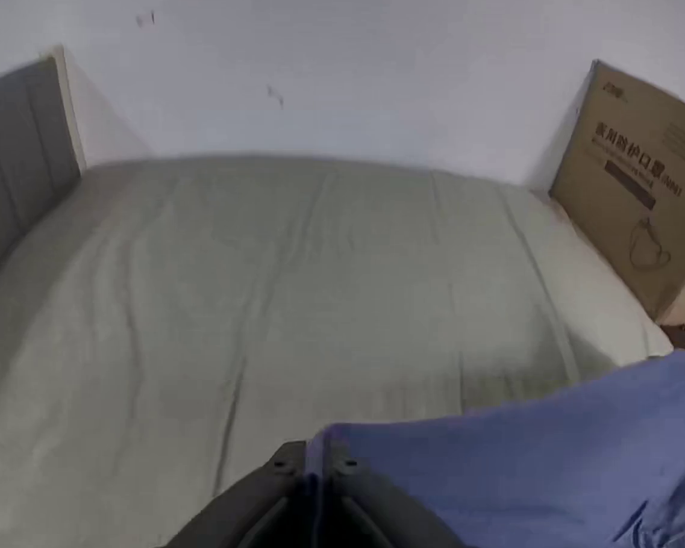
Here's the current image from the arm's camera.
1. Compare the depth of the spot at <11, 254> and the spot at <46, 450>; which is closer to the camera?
The spot at <46, 450>
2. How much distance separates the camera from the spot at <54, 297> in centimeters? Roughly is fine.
42 centimetres
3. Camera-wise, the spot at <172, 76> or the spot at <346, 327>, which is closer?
The spot at <346, 327>
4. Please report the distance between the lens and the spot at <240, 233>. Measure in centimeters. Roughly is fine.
60 centimetres
